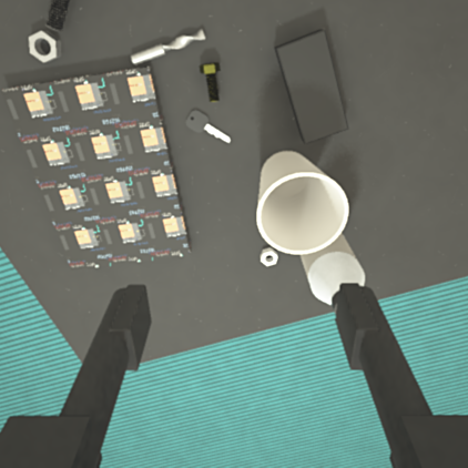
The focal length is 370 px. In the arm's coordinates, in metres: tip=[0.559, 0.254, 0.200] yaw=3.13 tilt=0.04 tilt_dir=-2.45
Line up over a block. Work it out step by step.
Block: at (312, 85)
Spot straight below the gripper: (231, 128)
Offset right in the picture ≈ 0.084 m
Offset up in the picture ≈ 0.049 m
Picture right, in the arm's axes = (cos(yaw), sin(yaw)) = (cos(3.13), sin(3.13)) = (-1.000, 0.012)
Picture up, in the arm's axes = (-sin(yaw), cos(yaw)) = (-0.012, -1.000)
Move = offset right × picture right + offset up × picture up = 0.084 × (-1.000, 0.012) + 0.049 × (-0.012, -1.000) = (-0.085, -0.048) m
New position = tip + move = (0.559, 0.254) + (-0.085, -0.048) = (0.474, 0.206) m
Distance to move = √((-0.085)² + (-0.048)²) = 0.098 m
Lined up to begin with (within 0.02 m)? 0.098 ≥ 0.02, so no
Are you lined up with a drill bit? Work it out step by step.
Drill bit: at (163, 49)
Spot straight below the gripper: (231, 128)
Offset right in the picture ≈ -0.067 m
Offset up in the picture ≈ 0.086 m
Picture right, in the arm's axes = (cos(yaw), sin(yaw)) = (cos(3.13), sin(3.13)) = (-1.000, 0.012)
Picture up, in the arm's axes = (-sin(yaw), cos(yaw)) = (-0.012, -1.000)
Move = offset right × picture right + offset up × picture up = -0.067 × (-1.000, 0.012) + 0.086 × (-0.012, -1.000) = (0.066, -0.087) m
New position = tip + move = (0.559, 0.254) + (0.066, -0.087) = (0.625, 0.167) m
Distance to move = √(0.066² + (-0.087)²) = 0.109 m
Lined up (within 0.02 m)? 0.109 ≥ 0.02, so no
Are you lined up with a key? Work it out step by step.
Key: at (203, 124)
Spot straight below the gripper: (231, 128)
Offset right in the picture ≈ -0.031 m
Offset up in the picture ≈ 0.007 m
Picture right, in the arm's axes = (cos(yaw), sin(yaw)) = (cos(3.13), sin(3.13)) = (-1.000, 0.012)
Picture up, in the arm's axes = (-sin(yaw), cos(yaw)) = (-0.012, -1.000)
Move = offset right × picture right + offset up × picture up = -0.031 × (-1.000, 0.012) + 0.007 × (-0.012, -1.000) = (0.031, -0.007) m
New position = tip + move = (0.559, 0.254) + (0.031, -0.007) = (0.590, 0.247) m
Distance to move = √(0.031² + (-0.007)²) = 0.032 m
Lined up (within 0.02 m)? 0.032 ≥ 0.02, so no
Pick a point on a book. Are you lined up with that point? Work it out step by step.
Book: at (102, 166)
Spot straight below the gripper: (231, 128)
Offset right in the picture ≈ -0.149 m
Offset up in the picture ≈ -0.035 m
Picture right, in the arm's axes = (cos(yaw), sin(yaw)) = (cos(3.13), sin(3.13)) = (-1.000, 0.012)
Picture up, in the arm's axes = (-sin(yaw), cos(yaw)) = (-0.012, -1.000)
Move = offset right × picture right + offset up × picture up = -0.149 × (-1.000, 0.012) + (-0.035) × (-0.012, -1.000) = (0.149, 0.033) m
New position = tip + move = (0.559, 0.254) + (0.149, 0.033) = (0.708, 0.287) m
Distance to move = √(0.149² + 0.033²) = 0.153 m
Lined up (within 0.02 m)? 0.153 ≥ 0.02, so no
